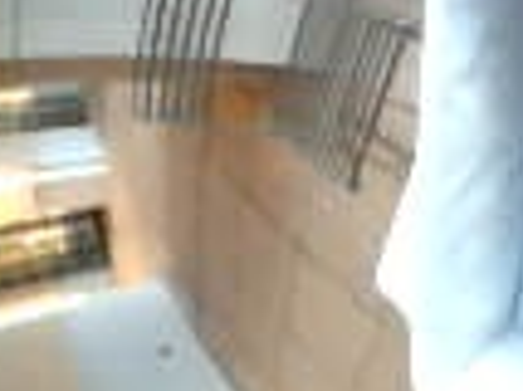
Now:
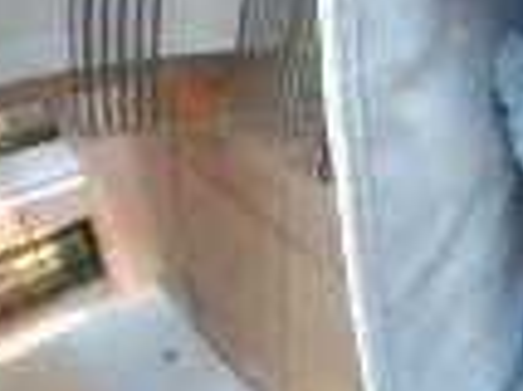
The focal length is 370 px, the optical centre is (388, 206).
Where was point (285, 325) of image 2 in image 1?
[286, 334]
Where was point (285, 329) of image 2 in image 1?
[285, 339]
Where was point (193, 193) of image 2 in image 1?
[215, 195]
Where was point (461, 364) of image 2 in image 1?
[470, 278]
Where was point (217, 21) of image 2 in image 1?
[274, 37]
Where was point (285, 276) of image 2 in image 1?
[294, 286]
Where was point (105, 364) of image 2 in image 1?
[98, 348]
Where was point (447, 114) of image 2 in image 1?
[478, 106]
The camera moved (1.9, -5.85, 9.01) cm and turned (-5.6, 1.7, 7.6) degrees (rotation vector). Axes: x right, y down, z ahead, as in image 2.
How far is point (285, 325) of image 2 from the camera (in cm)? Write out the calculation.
In image 1: (286, 334)
Lens distortion: too large to triangulate
Depth ≈ 213.7 cm
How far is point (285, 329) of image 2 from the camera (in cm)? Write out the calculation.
In image 1: (285, 339)
Lens distortion: too large to triangulate
Depth ≈ 215.5 cm
